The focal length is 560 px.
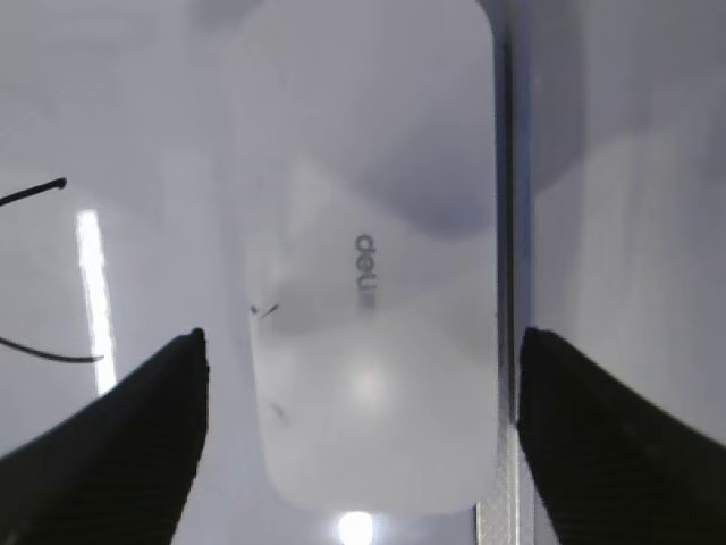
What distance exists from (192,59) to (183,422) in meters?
0.10

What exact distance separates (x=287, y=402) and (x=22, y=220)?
0.331ft

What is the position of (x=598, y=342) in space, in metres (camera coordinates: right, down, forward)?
(0.068, 0.027, 0.165)

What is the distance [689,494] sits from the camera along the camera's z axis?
0.07 meters

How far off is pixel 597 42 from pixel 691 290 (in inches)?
2.90

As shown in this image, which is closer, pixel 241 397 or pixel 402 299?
pixel 402 299

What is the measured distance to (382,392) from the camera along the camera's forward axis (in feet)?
0.46

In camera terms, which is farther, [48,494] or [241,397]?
[241,397]

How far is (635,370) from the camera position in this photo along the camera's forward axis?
16.5 cm

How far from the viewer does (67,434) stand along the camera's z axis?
3.11 inches

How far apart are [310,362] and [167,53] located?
0.09 m

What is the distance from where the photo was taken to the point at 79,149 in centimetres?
16.5

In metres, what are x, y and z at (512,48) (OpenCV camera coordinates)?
(0.039, -0.054, 0.148)

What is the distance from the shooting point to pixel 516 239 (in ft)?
0.51

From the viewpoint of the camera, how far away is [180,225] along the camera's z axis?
0.17 m

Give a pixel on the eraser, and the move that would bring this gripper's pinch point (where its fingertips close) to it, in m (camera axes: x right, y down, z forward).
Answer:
(369,261), offset (0.002, -0.023, 0.013)

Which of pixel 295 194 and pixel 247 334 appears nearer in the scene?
pixel 295 194

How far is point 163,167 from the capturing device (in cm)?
16.3
